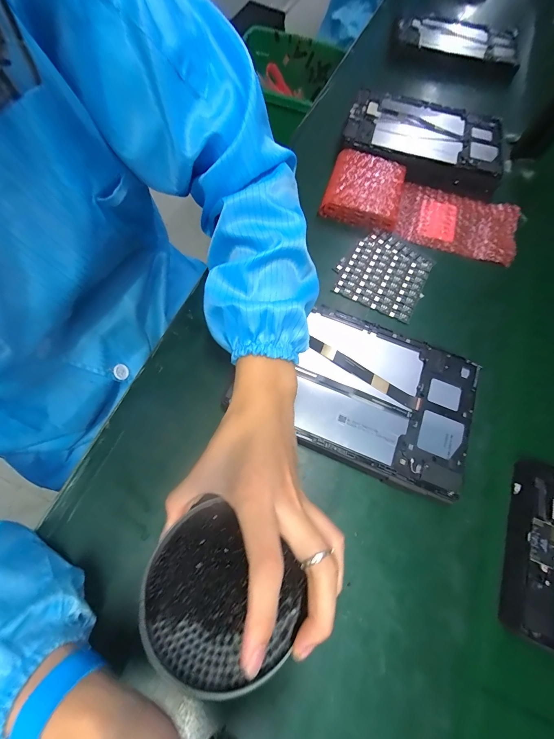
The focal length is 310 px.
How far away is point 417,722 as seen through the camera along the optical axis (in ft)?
0.807

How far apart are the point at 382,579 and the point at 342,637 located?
0.057 metres

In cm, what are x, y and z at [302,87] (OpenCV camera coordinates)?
(9.5, -106.5, 118.3)

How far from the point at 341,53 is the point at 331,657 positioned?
1447 mm

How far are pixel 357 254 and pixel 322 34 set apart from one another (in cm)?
165.9

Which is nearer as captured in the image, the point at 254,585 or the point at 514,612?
the point at 254,585

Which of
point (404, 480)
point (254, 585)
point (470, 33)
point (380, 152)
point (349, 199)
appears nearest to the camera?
point (254, 585)

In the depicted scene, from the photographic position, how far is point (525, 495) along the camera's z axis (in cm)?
31.5

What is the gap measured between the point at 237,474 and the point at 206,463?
0.037 m

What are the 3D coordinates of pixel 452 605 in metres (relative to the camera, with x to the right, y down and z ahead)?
(0.155, 0.209, 0.277)

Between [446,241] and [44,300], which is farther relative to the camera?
[446,241]

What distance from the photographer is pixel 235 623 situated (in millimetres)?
208

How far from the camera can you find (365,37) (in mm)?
894

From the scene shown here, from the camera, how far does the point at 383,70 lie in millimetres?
769

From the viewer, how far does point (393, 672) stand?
0.256 meters

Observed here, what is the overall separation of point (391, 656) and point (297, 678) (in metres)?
0.080

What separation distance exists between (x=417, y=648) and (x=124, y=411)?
13.51 inches

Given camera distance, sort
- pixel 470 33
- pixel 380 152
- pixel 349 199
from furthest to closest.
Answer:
1. pixel 470 33
2. pixel 380 152
3. pixel 349 199

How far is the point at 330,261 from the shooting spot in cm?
42.8

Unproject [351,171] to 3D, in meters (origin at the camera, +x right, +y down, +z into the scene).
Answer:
(0.113, -0.300, 0.476)

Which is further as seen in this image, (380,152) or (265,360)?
(380,152)

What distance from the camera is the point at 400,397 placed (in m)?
0.328

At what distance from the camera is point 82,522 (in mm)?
295
